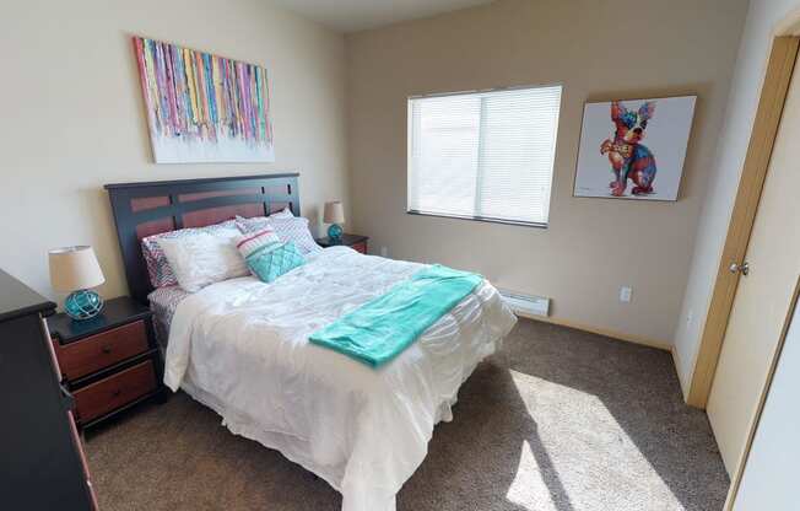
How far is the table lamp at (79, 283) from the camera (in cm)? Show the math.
Edges: (77, 245), (77, 320)
Actual size ≈ 37.8 cm
Size in the image = 320 − 245 = 75 px
Focal length ≈ 360 px
Distance = focal length × actual size / size in the image = 360 × 37.8 / 75 = 181.4 cm
